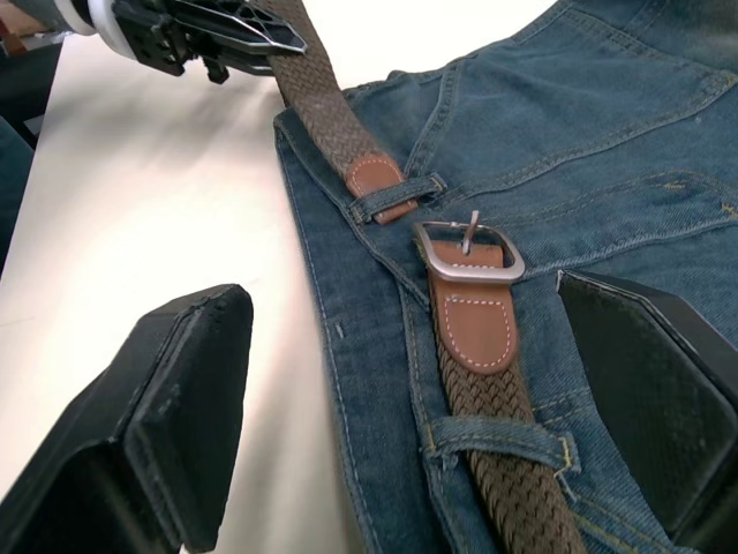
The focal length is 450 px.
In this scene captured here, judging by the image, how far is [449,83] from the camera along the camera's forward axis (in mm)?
331

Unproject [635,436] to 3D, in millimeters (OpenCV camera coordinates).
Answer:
(43, 27, 74)

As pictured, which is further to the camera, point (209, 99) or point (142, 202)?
point (209, 99)

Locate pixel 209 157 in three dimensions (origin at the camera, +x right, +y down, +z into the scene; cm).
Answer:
(-11.2, -7.9, 31.6)

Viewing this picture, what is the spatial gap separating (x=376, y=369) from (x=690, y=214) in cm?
16.1

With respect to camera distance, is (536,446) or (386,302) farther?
(386,302)

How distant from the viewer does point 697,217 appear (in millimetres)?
205

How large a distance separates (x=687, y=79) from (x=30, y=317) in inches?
16.20

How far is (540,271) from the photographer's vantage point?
0.662 ft

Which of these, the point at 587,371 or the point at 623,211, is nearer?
the point at 587,371

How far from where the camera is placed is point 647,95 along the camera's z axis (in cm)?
28.5

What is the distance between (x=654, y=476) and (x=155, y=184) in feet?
1.036

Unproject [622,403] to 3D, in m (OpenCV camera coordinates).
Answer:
(0.043, 0.023, 0.077)

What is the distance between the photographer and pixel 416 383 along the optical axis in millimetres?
168

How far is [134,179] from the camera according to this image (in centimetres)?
31.3

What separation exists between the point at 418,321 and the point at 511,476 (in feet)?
0.229

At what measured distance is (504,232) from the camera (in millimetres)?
221

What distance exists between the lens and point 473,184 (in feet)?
0.826

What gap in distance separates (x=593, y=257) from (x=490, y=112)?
14.2 cm

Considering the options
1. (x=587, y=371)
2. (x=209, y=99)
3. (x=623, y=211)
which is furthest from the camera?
(x=209, y=99)

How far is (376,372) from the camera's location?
176 mm

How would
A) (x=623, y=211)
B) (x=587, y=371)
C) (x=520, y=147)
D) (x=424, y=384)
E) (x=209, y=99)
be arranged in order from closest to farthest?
1. (x=587, y=371)
2. (x=424, y=384)
3. (x=623, y=211)
4. (x=520, y=147)
5. (x=209, y=99)

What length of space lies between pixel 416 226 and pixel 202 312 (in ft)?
0.489
